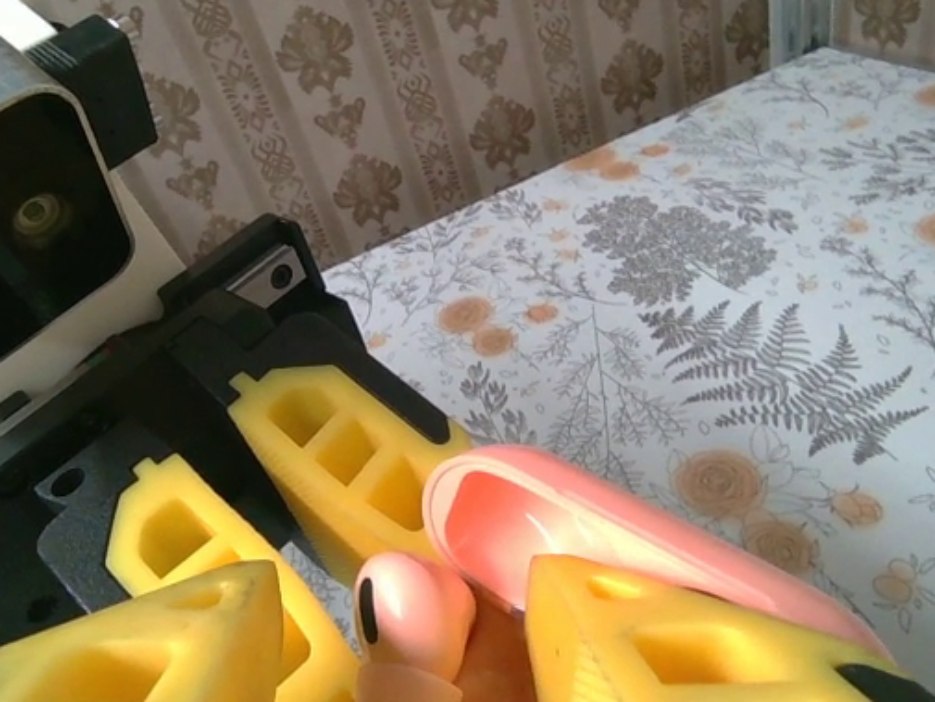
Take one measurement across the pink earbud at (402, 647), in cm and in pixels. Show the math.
Real size ≈ 1.3 cm
Edges: (359, 640), (462, 658)
Size in the image = √((462 − 359)² + (658 − 640)²) = 105 px
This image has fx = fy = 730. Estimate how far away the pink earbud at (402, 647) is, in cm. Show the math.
Depth = focal length × real size / size in the image = 730 × 1.3 / 105 = 9.0 cm
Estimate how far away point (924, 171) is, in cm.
48.3
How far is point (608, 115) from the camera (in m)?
0.725
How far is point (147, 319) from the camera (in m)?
0.157
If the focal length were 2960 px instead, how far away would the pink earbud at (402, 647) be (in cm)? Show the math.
Depth = focal length × real size / size in the image = 2960 × 1.3 / 105 = 36.6 cm
